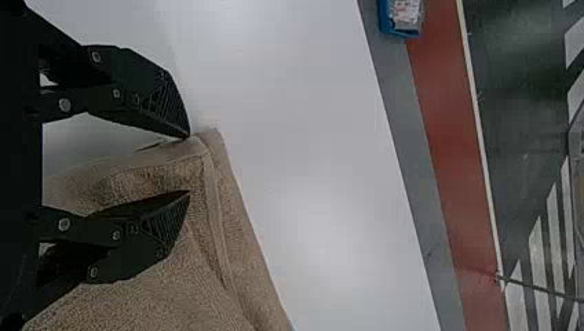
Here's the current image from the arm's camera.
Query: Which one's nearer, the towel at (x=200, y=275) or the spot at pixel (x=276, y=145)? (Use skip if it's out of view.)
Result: towel at (x=200, y=275)
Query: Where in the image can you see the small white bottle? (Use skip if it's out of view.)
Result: skip
